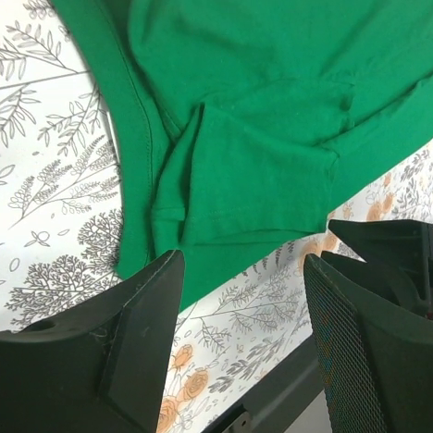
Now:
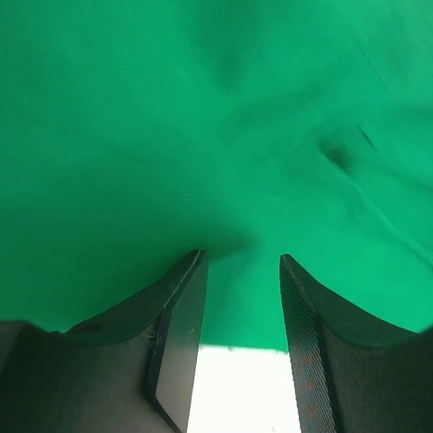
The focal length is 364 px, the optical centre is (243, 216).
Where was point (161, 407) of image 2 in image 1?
on the gripper
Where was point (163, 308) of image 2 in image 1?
on the gripper
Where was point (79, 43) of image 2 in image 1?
out of view
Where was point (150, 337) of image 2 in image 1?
on the gripper
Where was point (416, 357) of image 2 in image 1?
on the gripper
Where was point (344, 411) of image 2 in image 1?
on the gripper
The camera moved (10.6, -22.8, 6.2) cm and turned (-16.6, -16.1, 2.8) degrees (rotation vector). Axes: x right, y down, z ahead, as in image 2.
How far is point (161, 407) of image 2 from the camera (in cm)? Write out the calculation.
Same point in image 1: it moves with the camera, so can't triangulate
Depth by eye: about 7.5 cm
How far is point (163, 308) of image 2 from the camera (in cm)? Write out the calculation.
Same point in image 1: it moves with the camera, so can't triangulate
Depth by eye: about 8.7 cm
